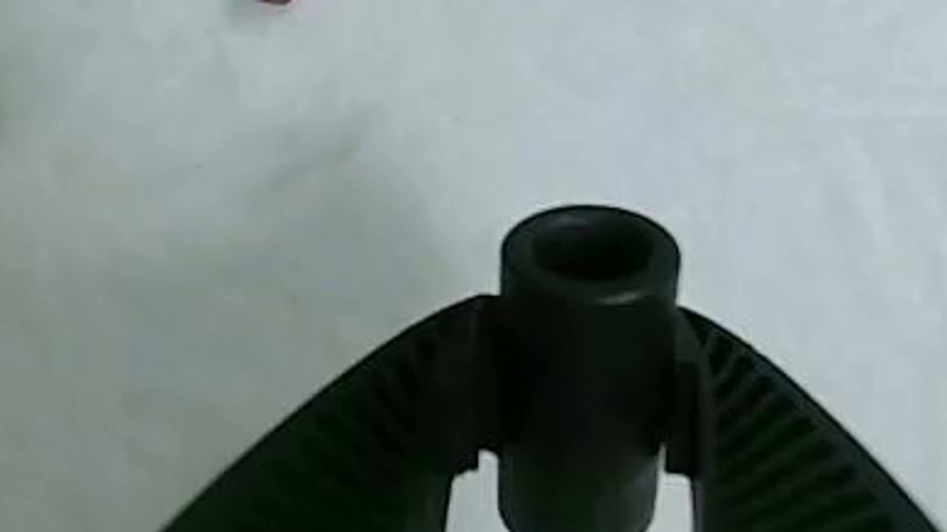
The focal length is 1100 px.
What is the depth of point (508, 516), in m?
0.135
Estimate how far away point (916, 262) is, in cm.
18.4
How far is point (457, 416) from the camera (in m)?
0.115
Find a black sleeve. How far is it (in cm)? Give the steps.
Position in the image: (589, 374)
Edge pixels: (505, 380), (680, 383)
Size in pixels = sqrt((680 - 505)**2 + (383 - 380)**2) = 175 px
True size ~ 2.0 cm
Depth = focal length * true size / size in pixels = 1100 * 2.0 / 175 = 12.6 cm
